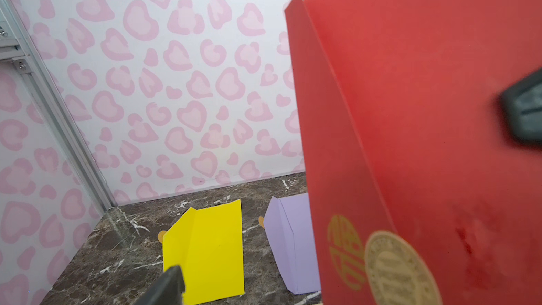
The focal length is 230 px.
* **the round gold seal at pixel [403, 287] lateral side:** right
